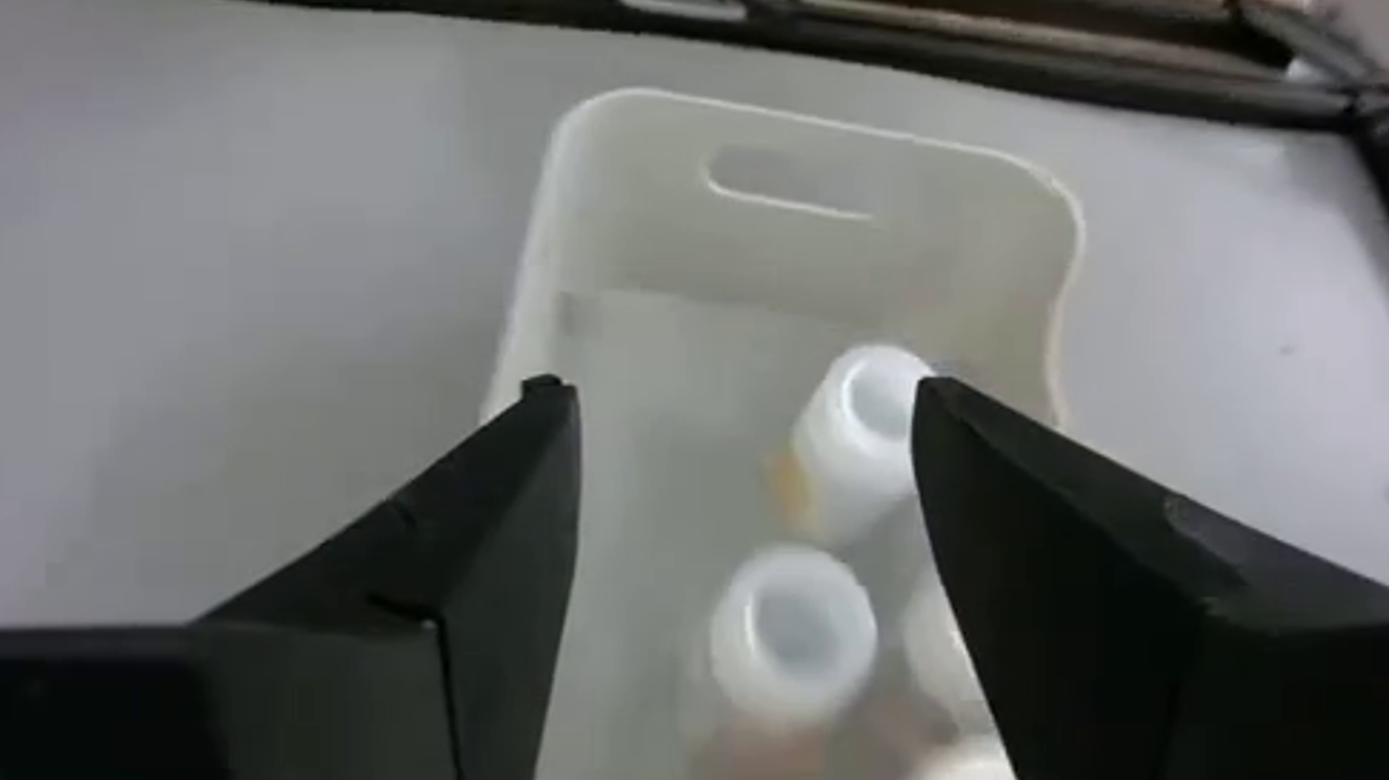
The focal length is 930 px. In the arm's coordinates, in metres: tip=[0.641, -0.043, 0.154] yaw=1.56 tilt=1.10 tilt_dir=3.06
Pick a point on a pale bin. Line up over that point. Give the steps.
Pale bin: at (633, 138)
Spot straight below the gripper: (642, 752)
Offset right in the picture: about -0.013 m
Offset up in the picture: about 0.135 m
Picture right, in the arm's axes = (cos(yaw), sin(yaw)) = (cos(1.56), sin(1.56)) = (0.011, 1.000)
Picture up, in the arm's axes = (-sin(yaw), cos(yaw)) = (-1.000, 0.011)
Move = offset right * picture right + offset up * picture up = -0.013 * (0.011, 1.000) + 0.135 * (-1.000, 0.011) = (-0.135, -0.012) m
Goal = tip + move = (0.641, -0.043) + (-0.135, -0.012) = (0.506, -0.055) m
Distance to move = sqrt((-0.135)^2 + (-0.012)^2) = 0.136 m
Lined up before the move (within 0.02 m)? 0.136 >= 0.02, so no
